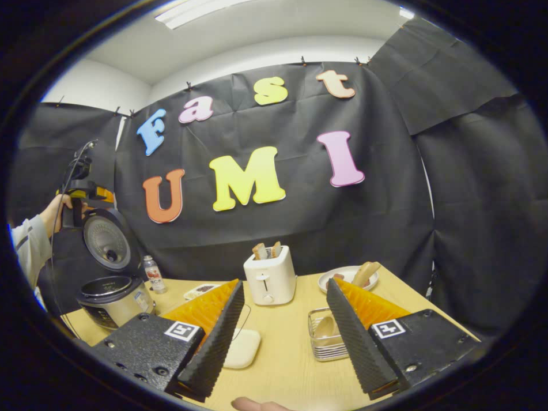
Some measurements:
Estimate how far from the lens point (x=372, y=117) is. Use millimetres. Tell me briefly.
Looks like 793 millimeters.

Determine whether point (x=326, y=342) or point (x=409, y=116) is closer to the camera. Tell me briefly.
Should be point (x=326, y=342).

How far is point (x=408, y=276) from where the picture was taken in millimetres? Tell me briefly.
It's 732 millimeters away.

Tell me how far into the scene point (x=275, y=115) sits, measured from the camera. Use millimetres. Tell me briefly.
It's roughly 887 millimeters from the lens.

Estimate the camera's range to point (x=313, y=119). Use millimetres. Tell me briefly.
862 millimeters.

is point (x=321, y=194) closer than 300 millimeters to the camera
no

